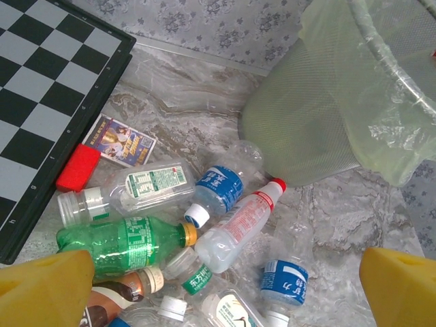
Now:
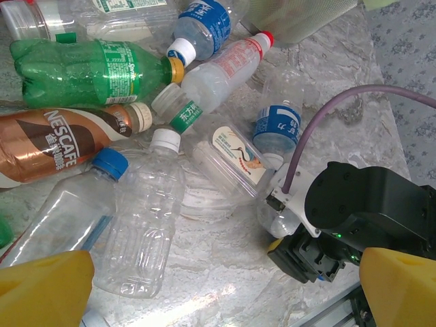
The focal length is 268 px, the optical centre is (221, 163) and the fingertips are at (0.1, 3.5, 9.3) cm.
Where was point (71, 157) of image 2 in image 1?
out of view
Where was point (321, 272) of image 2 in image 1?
out of view
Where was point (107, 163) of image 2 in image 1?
out of view
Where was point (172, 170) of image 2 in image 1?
out of view
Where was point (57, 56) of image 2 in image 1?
[90, 241]
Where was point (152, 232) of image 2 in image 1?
out of view
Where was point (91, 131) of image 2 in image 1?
[105, 308]
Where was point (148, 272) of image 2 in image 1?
out of view
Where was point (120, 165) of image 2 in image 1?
out of view
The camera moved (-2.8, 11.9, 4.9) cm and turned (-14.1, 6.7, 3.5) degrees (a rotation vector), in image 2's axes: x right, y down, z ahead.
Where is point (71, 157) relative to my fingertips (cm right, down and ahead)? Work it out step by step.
Match in image 1: out of view, so can't triangulate
Depth by eye ≈ 23.3 cm
Right of the camera = (x − centre x) × depth ÷ focal length = (71 − 221) × 23.3 ÷ 268 = -13.0 cm
Down from the camera = (y − centre y) × depth ÷ focal length = (157 − 163) × 23.3 ÷ 268 = -0.5 cm
Offset = (right, down, depth) − fingertips = (-13.0, -0.5, 23.3) − (0.1, 3.5, 9.3) = (-13.1, -4.0, 14.0) cm
Is that point where the fingertips would close? no
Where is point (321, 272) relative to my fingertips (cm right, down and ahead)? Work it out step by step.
Match in image 1: out of view, so can't triangulate
Depth by eye ≈ 29.6 cm
Right of the camera = (x − centre x) × depth ÷ focal length = (321 − 221) × 29.6 ÷ 268 = 11.0 cm
Down from the camera = (y − centre y) × depth ÷ focal length = (272 − 163) × 29.6 ÷ 268 = 12.0 cm
Offset = (right, down, depth) − fingertips = (11.0, 12.0, 29.6) − (0.1, 3.5, 9.3) = (10.9, 8.5, 20.3) cm
Is that point where the fingertips would close? no
